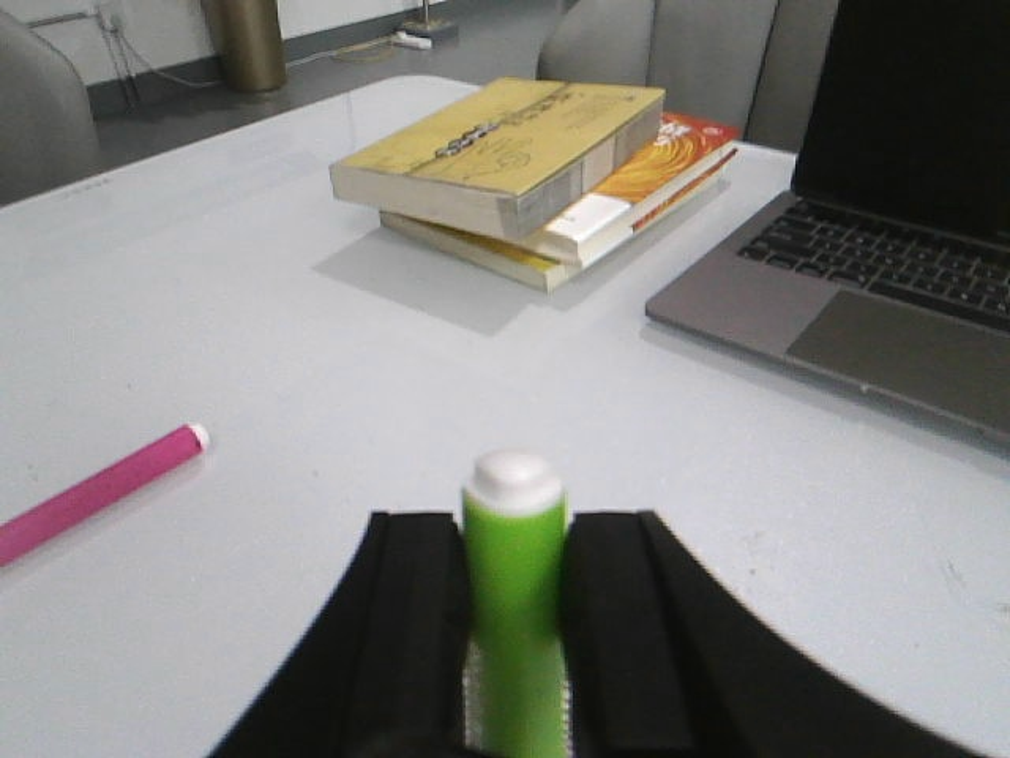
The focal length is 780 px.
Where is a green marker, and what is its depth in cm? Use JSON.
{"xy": [513, 496], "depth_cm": 10.8}
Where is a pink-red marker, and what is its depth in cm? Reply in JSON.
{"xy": [142, 466], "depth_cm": 34.3}
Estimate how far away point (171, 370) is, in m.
0.423
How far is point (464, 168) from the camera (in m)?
0.477
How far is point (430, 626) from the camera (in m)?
0.093
